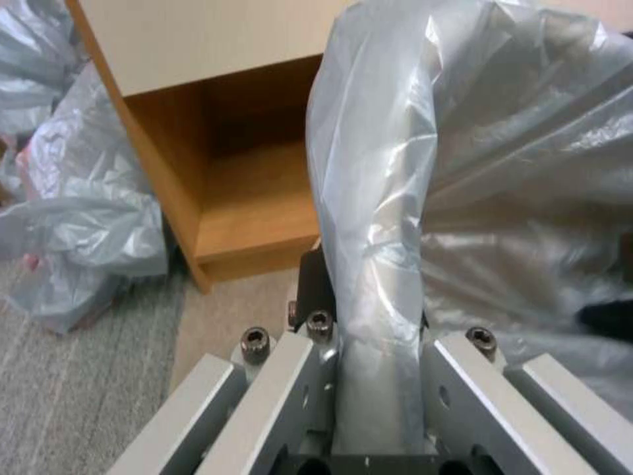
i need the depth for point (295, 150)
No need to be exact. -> Somewhere near 0.61 m.
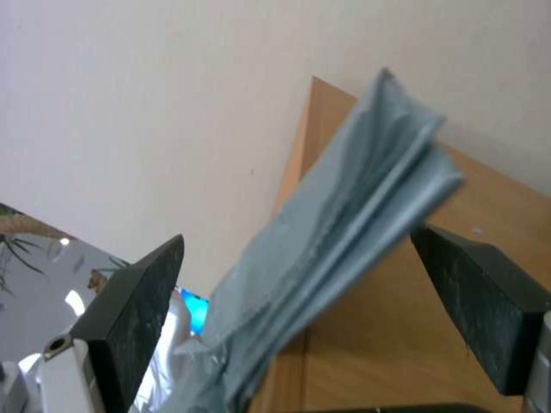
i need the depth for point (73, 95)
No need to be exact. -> Somewhere near 0.46 m.
